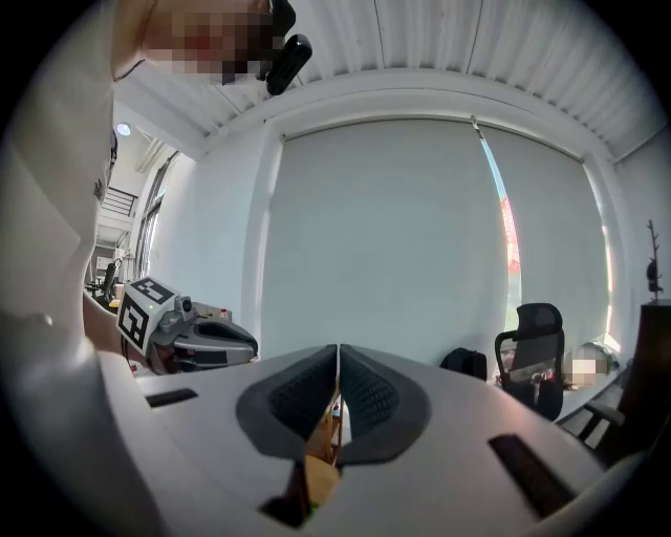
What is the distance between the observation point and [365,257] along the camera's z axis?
1.02 m

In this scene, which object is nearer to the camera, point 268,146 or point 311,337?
point 311,337

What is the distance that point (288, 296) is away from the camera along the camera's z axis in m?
1.11

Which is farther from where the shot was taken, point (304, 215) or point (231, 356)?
point (304, 215)

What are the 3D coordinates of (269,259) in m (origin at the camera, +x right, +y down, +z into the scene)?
(-0.526, -0.066, 1.179)

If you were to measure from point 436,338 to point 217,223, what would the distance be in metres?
1.89

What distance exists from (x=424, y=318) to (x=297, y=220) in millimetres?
1118

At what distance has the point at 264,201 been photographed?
47.46 inches

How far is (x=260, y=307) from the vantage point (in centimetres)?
114.4

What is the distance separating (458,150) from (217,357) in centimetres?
174.0

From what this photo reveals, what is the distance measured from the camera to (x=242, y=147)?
1231mm

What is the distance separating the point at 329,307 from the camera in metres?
1.03

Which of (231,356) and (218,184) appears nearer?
(231,356)

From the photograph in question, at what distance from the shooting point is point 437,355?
33.24 inches

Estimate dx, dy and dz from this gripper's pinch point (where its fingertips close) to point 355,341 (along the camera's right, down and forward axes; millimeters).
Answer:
(126, 423, 863)

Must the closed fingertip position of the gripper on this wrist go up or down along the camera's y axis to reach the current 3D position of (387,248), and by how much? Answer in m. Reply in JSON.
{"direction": "up", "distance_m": 0.182}

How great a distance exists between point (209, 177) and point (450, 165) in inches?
91.59

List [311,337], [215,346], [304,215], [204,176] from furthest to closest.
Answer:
[204,176] > [304,215] > [311,337] > [215,346]

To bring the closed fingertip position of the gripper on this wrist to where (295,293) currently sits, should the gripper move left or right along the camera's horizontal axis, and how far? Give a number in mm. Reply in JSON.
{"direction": "left", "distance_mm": 295}

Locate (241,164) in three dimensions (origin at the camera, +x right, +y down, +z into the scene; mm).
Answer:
(-888, -964, 1184)

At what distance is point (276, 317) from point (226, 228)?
81.8cm

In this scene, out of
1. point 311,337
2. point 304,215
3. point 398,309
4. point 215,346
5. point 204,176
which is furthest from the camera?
point 204,176

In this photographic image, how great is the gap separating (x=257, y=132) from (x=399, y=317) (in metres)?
2.08

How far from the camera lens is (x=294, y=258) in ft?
3.71

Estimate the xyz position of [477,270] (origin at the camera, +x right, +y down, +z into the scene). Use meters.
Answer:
(0.915, 0.013, 0.839)

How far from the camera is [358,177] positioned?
43.01 inches

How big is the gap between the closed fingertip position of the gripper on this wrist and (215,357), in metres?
0.14
